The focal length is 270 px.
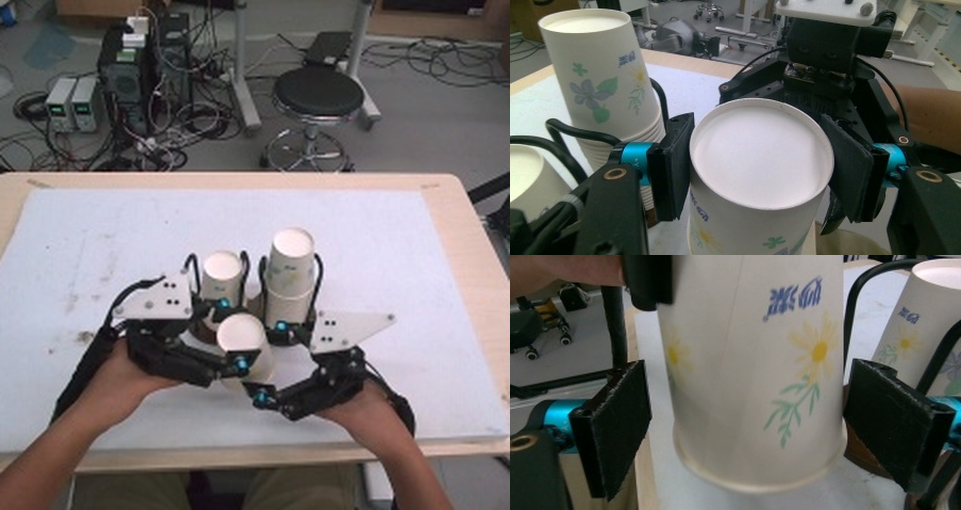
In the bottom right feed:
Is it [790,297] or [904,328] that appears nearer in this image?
[790,297]

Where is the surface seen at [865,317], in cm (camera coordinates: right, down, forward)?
(19.1, -9.7, 40.9)

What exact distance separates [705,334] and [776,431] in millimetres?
35

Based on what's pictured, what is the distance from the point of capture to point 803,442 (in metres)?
0.081

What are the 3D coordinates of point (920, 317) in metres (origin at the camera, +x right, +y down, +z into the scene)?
(0.102, -0.036, 0.154)

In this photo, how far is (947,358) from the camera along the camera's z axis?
0.501 feet

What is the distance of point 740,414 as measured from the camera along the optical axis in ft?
0.281

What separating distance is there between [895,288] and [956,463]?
1.421 ft

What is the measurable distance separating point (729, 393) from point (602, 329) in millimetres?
2090

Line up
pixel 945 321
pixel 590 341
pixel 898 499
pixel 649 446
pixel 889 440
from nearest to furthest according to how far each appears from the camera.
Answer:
pixel 889 440 → pixel 945 321 → pixel 898 499 → pixel 649 446 → pixel 590 341

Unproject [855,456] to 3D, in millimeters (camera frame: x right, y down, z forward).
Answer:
(94, 58, 213)

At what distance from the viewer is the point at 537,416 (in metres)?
0.078

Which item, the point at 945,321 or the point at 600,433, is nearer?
the point at 600,433

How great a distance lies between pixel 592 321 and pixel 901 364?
7.377 feet

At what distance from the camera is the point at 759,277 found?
0.064m

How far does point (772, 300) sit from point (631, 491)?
33.2 centimetres

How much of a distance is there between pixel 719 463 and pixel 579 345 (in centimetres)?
195.8

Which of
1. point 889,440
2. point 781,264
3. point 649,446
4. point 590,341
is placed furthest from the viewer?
point 590,341

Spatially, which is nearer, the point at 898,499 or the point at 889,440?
the point at 889,440

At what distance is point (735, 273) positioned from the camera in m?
0.064

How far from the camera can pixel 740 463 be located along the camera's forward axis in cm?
9.2

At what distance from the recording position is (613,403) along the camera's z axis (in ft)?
0.255

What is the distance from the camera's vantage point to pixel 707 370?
0.084 metres
